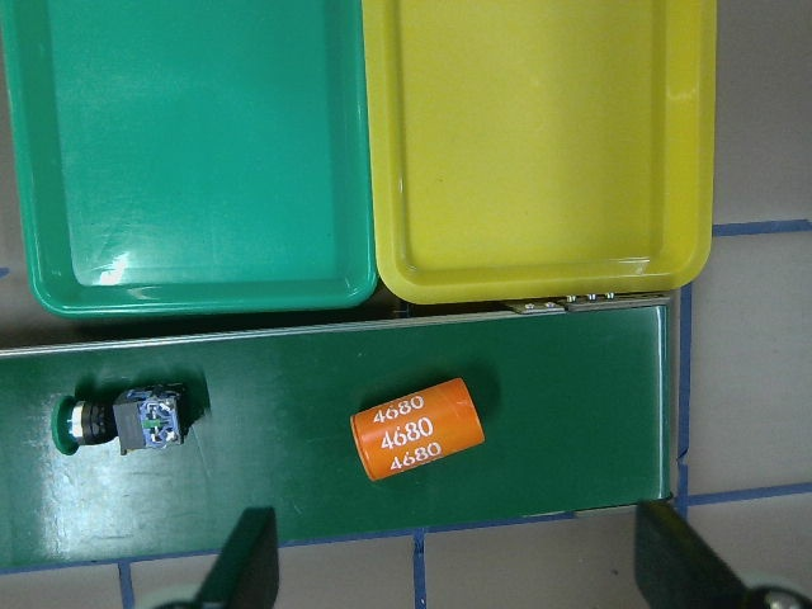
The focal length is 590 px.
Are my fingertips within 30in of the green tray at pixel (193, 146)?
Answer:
yep
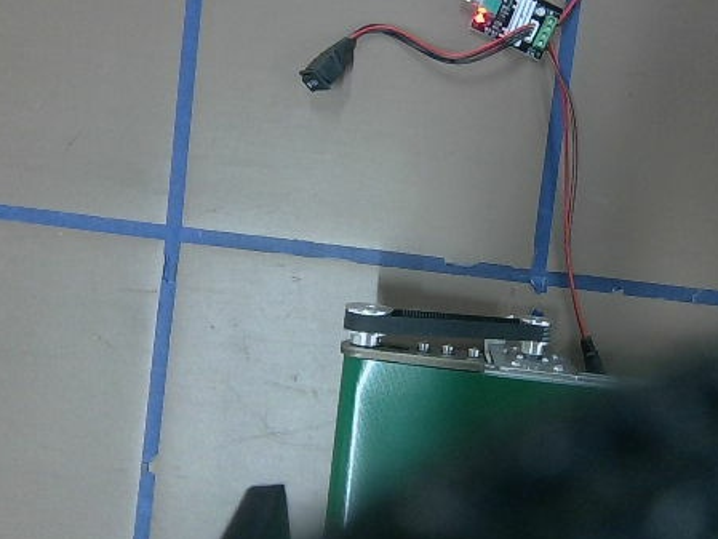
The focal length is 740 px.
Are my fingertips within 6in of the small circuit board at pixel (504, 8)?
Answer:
nope
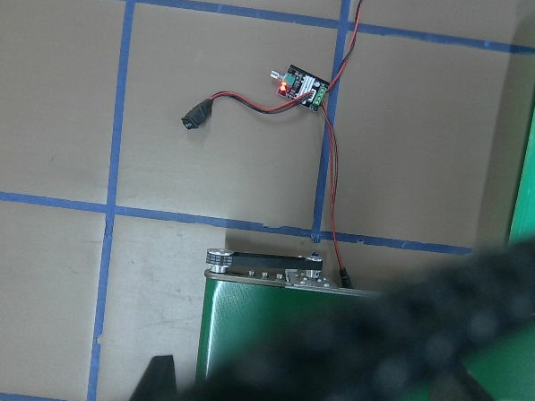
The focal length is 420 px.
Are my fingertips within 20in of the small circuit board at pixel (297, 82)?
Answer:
yep
